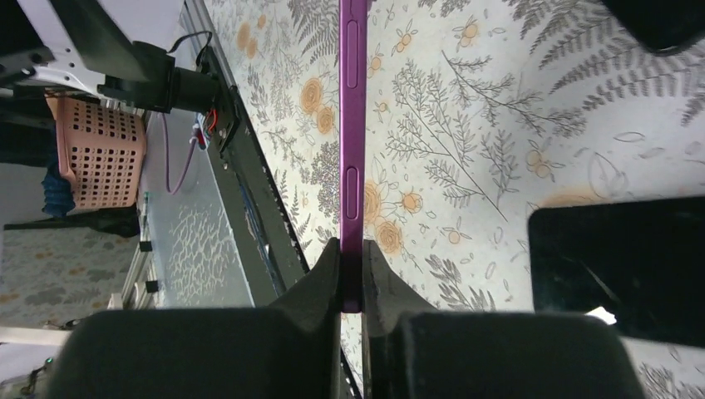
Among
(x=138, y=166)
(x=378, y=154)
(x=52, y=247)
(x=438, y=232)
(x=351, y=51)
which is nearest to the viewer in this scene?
(x=351, y=51)

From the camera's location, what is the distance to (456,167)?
0.868 feet

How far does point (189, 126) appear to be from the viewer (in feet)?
2.226

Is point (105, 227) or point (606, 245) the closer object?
point (606, 245)

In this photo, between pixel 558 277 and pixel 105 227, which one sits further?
pixel 105 227

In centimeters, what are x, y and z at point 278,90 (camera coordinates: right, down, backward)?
(-9.7, -14.2, -44.9)

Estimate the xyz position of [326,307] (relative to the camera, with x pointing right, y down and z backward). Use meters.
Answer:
(-0.007, 0.023, -0.079)

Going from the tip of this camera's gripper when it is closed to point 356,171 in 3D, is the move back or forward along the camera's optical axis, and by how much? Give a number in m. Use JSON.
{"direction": "back", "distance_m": 0.036}

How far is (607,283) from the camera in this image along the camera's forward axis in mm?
188

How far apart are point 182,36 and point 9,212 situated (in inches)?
80.61

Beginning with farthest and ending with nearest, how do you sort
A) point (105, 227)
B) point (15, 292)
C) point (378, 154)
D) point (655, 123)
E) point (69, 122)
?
1. point (105, 227)
2. point (15, 292)
3. point (69, 122)
4. point (378, 154)
5. point (655, 123)

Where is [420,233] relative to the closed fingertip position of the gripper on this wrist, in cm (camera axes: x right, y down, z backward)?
(5.2, 0.5, -13.8)

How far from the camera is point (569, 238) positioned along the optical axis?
202mm

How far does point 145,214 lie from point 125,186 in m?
0.121

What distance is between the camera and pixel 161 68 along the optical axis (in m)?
0.491

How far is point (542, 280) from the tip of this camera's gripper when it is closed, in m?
0.131

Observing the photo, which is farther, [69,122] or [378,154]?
[69,122]

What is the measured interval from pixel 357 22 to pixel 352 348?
10.0cm

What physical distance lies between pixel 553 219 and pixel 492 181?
0.048m

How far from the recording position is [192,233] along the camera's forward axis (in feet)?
2.124

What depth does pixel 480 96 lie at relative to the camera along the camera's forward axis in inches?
9.93

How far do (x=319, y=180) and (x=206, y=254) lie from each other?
318 millimetres

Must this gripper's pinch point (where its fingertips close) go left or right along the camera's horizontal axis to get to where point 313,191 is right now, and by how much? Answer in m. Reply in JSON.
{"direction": "left", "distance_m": 0.045}

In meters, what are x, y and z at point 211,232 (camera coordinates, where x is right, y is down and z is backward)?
(-0.235, 0.047, -0.583)

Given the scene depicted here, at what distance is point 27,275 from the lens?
1830 mm

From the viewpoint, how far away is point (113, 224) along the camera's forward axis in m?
2.176

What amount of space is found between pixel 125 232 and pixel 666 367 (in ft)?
8.433
